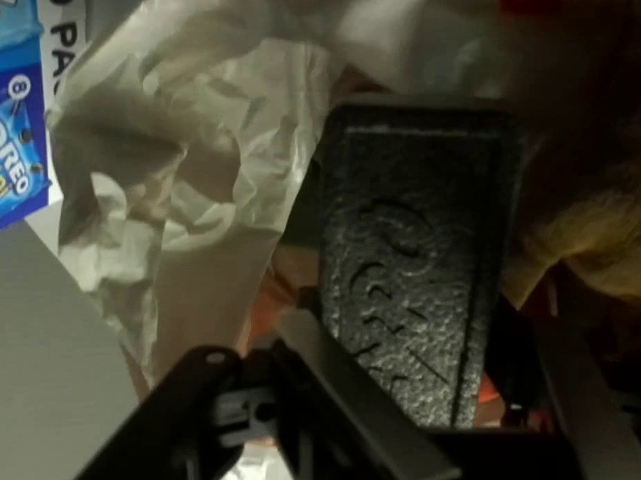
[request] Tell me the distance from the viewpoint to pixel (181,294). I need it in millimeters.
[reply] Pixel (181,294) sits about 197 millimeters away.
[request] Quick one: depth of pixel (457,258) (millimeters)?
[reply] I'd say 134 millimeters.
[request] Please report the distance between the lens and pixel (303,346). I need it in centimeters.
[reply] Estimated at 12.0 centimeters.
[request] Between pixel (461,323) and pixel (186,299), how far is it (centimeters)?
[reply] It's about 10.8 centimeters.
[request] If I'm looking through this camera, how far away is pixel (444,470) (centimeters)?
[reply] Around 7.4 centimeters.
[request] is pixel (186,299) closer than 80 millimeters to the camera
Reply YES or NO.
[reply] NO
